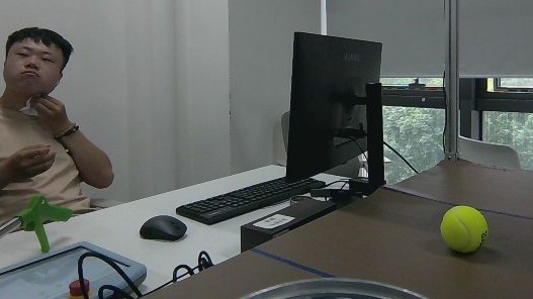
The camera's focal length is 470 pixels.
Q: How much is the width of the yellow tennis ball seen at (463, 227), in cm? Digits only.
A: 6.7
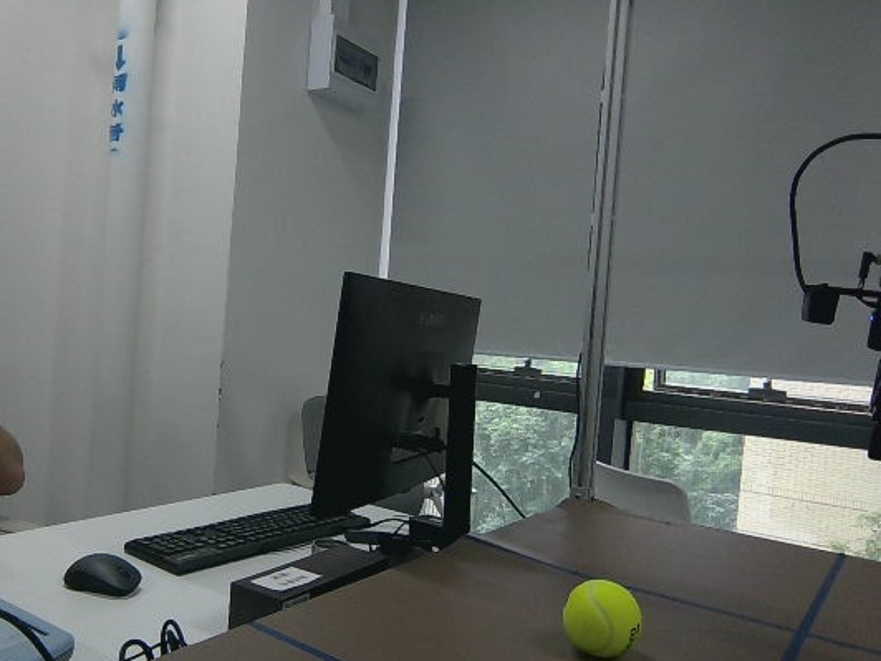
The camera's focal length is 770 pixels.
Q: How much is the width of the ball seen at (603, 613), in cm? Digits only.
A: 6.7
